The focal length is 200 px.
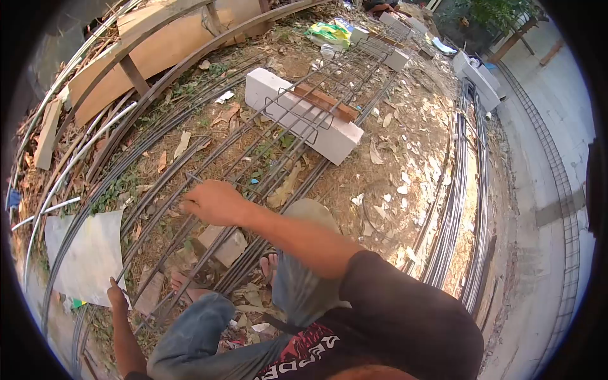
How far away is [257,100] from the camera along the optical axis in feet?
2.735

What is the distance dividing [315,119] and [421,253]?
91.6 cm

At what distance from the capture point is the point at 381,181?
99.7cm

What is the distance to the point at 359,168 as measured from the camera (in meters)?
0.979

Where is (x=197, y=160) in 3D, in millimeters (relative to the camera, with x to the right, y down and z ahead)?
(-460, -118, 753)

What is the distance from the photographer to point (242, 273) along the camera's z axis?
0.659 m

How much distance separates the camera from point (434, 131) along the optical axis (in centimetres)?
132.1

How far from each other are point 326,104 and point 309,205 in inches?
19.37

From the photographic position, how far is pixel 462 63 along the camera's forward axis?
6.449 ft

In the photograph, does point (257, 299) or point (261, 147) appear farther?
point (261, 147)

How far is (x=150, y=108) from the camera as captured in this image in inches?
29.18

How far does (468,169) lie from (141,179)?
228.8 cm

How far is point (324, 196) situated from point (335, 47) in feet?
4.073

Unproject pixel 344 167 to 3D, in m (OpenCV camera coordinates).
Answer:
(0.207, -0.100, 0.955)

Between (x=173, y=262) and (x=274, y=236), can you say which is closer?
(x=274, y=236)

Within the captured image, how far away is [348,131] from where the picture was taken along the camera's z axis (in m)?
0.775

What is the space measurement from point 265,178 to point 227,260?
359 mm

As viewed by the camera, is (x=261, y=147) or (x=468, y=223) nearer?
(x=261, y=147)

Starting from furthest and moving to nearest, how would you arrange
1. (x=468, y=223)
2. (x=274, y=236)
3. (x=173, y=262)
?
1. (x=468, y=223)
2. (x=173, y=262)
3. (x=274, y=236)

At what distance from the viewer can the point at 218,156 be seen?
31.09 inches

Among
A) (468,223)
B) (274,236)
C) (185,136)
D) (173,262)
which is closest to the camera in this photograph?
(274,236)

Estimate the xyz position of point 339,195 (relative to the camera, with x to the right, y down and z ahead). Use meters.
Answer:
(0.167, 0.038, 0.897)

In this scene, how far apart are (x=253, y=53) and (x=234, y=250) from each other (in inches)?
47.71
